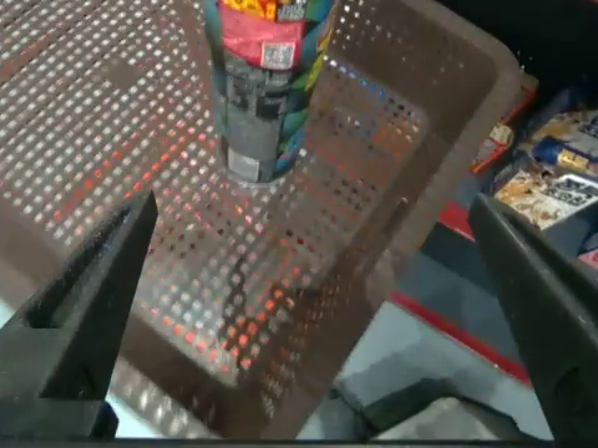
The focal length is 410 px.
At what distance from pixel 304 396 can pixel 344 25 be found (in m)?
0.32

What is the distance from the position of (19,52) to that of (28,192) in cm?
12.5

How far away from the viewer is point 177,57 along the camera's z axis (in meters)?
0.36

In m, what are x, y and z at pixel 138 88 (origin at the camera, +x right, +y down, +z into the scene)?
(-0.138, -0.117, 0.351)

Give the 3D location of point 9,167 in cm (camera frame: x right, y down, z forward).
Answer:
(-23.5, -4.6, 32.3)

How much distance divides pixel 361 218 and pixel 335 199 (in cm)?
2.7

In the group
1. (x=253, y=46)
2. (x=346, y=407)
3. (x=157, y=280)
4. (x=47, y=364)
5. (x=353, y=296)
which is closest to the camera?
(x=47, y=364)

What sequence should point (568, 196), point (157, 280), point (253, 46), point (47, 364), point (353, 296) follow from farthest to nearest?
1. point (568, 196)
2. point (157, 280)
3. point (353, 296)
4. point (253, 46)
5. point (47, 364)

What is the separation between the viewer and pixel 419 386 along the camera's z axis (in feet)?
3.34

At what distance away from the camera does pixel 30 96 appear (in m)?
0.34

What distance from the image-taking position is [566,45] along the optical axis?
0.58 metres

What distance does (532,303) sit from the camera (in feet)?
0.32

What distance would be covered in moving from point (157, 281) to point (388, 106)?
254 mm

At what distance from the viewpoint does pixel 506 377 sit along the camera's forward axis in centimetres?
105.9

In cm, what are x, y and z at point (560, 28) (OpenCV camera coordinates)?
(35.0, -26.3, 56.7)

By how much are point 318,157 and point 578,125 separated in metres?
0.47

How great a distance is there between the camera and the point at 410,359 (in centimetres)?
103.5

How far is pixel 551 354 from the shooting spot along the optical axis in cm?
9.0

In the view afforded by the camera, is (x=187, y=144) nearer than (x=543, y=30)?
Yes

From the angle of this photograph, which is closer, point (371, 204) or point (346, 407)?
point (371, 204)

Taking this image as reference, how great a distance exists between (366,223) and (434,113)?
0.12 m

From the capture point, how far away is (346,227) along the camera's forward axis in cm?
34.5
